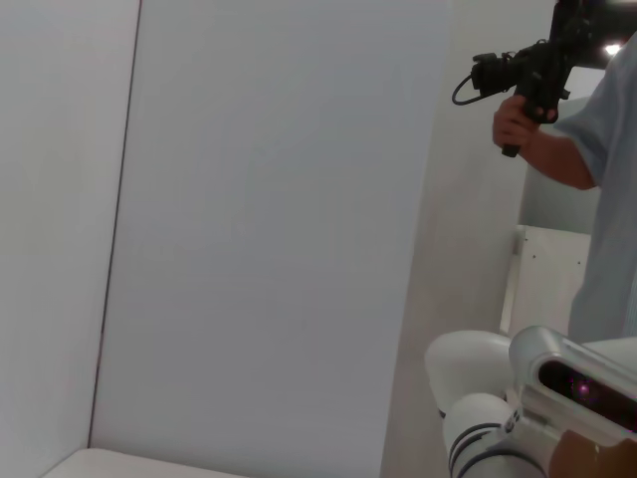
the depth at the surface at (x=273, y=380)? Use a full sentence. The surface at (x=273, y=380) has a depth from the camera of 76.3 centimeters.
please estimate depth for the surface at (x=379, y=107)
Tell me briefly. The surface at (x=379, y=107) is at a depth of 73.7 centimeters.
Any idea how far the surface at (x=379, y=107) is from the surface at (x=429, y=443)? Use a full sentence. The 3D distance between the surface at (x=379, y=107) and the surface at (x=429, y=443) comes to 134.3 centimeters.
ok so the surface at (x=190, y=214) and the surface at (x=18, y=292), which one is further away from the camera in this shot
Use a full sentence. Comparing the surface at (x=18, y=292) and the surface at (x=190, y=214), the more distant object is the surface at (x=190, y=214).
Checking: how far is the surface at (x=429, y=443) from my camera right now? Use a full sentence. From the look of it, the surface at (x=429, y=443) is 180.9 centimeters from the camera.
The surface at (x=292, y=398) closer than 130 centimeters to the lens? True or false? True
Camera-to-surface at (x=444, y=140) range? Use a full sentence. From the look of it, the surface at (x=444, y=140) is 167.4 centimeters from the camera.
